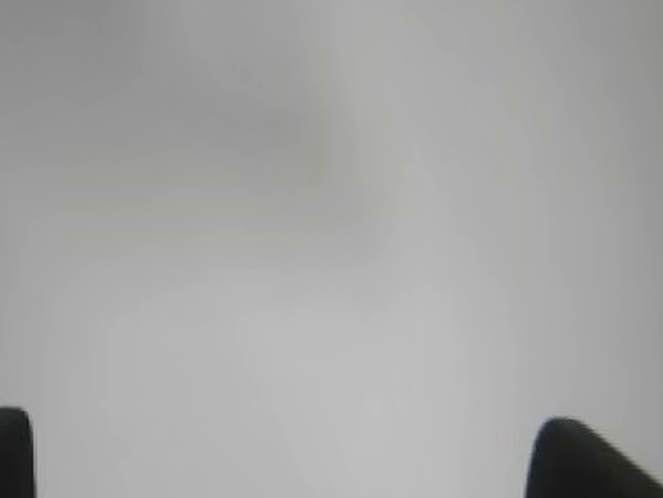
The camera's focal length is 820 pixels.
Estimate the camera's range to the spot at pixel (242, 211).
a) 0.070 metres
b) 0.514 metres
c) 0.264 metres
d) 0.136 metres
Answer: c
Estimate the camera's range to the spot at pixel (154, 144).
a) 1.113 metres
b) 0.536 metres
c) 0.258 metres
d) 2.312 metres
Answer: c
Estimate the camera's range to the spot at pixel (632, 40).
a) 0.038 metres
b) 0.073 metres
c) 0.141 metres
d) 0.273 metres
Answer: d
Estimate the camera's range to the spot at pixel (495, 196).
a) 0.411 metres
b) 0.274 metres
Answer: b
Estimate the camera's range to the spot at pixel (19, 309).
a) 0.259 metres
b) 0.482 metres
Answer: a
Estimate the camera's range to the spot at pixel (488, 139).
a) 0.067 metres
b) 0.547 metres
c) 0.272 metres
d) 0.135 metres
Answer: c
